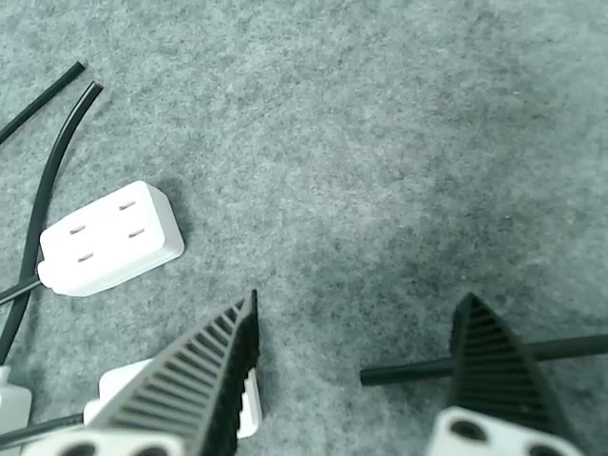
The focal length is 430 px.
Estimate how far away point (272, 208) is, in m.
0.17
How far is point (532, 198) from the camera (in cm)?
15.0
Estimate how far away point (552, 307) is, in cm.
14.1
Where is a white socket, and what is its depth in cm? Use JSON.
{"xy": [109, 238], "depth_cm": 16.1}
